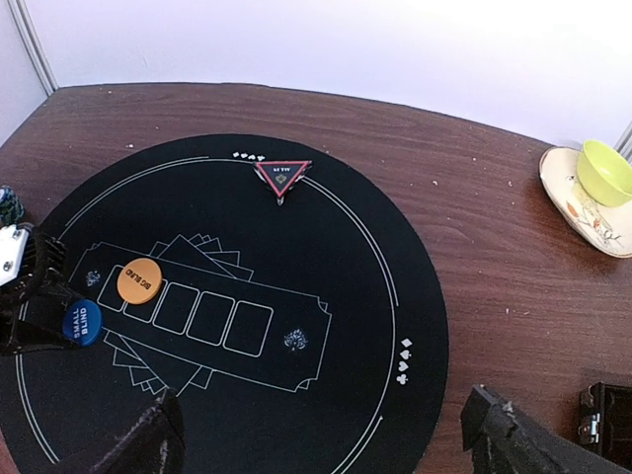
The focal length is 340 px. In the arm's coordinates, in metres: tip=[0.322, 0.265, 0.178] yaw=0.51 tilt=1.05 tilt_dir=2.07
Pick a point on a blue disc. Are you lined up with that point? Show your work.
Blue disc: at (82, 320)
Going straight down, the gripper lands at: (323, 435)
Gap right in the picture ~ -0.232 m
Gap up in the picture ~ 0.079 m
Picture right, in the arm's axes = (cos(yaw), sin(yaw)) = (cos(0.51), sin(0.51)) = (0.873, 0.488)
Picture up, in the arm's axes = (-sin(yaw), cos(yaw)) = (-0.488, 0.873)
Move = gap right * picture right + gap up * picture up = -0.232 * (0.873, 0.488) + 0.079 * (-0.488, 0.873) = (-0.241, -0.044) m
Target = tip + move = (0.322, 0.265) + (-0.241, -0.044) = (0.081, 0.221) m
Length of the move = sqrt((-0.241)**2 + (-0.044)**2) = 0.245 m
Lined up (within 0.02 m)? 0.245 >= 0.02, so no
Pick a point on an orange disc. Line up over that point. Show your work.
Orange disc: at (139, 281)
Going straight down, the gripper lands at: (323, 435)
Gap right in the picture ~ -0.176 m
Gap up in the picture ~ 0.126 m
Picture right, in the arm's axes = (cos(yaw), sin(yaw)) = (cos(0.51), sin(0.51)) = (0.873, 0.488)
Picture up, in the arm's axes = (-sin(yaw), cos(yaw)) = (-0.488, 0.873)
Move = gap right * picture right + gap up * picture up = -0.176 * (0.873, 0.488) + 0.126 * (-0.488, 0.873) = (-0.215, 0.024) m
Target = tip + move = (0.322, 0.265) + (-0.215, 0.024) = (0.107, 0.289) m
Length of the move = sqrt((-0.215)**2 + 0.024**2) = 0.216 m
Lined up before the move (within 0.02 m)? 0.216 >= 0.02, so no
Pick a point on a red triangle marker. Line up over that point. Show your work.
Red triangle marker: at (281, 175)
Going straight down, the gripper lands at: (323, 435)
Gap right in the picture ~ -0.043 m
Gap up in the picture ~ 0.259 m
Picture right, in the arm's axes = (cos(yaw), sin(yaw)) = (cos(0.51), sin(0.51)) = (0.873, 0.488)
Picture up, in the arm's axes = (-sin(yaw), cos(yaw)) = (-0.488, 0.873)
Move = gap right * picture right + gap up * picture up = -0.043 * (0.873, 0.488) + 0.259 * (-0.488, 0.873) = (-0.164, 0.205) m
Target = tip + move = (0.322, 0.265) + (-0.164, 0.205) = (0.158, 0.470) m
Length of the move = sqrt((-0.164)**2 + 0.205**2) = 0.263 m
Lined up before the move (within 0.02 m)? 0.263 >= 0.02, so no
